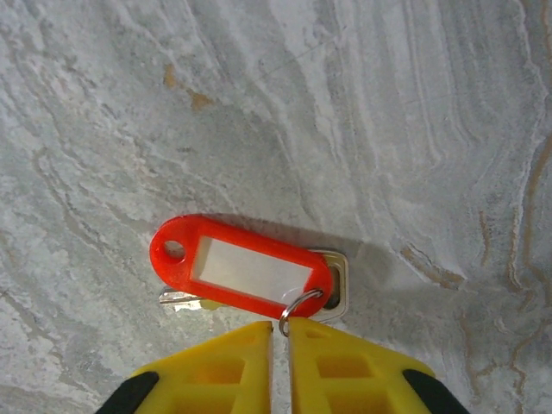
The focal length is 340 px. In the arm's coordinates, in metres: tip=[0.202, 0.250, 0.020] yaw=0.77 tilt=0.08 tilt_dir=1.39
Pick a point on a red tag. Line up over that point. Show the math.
Red tag: at (228, 265)
Spot straight below the gripper: (279, 326)
Offset right in the image ≈ -0.012 m
Offset up in the image ≈ 0.020 m
Image right, in the arm's axes = (cos(yaw), sin(yaw)) = (cos(0.77), sin(0.77)) = (0.718, 0.696)
Image up, in the arm's axes = (-sin(yaw), cos(yaw)) = (-0.696, 0.718)
Move = offset right × image right + offset up × image up = -0.012 × (0.718, 0.696) + 0.020 × (-0.696, 0.718) = (-0.023, 0.006) m
New position = tip + move = (0.202, 0.250) + (-0.023, 0.006) = (0.179, 0.256) m
Distance to move = √((-0.023)² + 0.006²) = 0.024 m
Lined up before the move (within 0.02 m)? 0.024 ≥ 0.02, so no
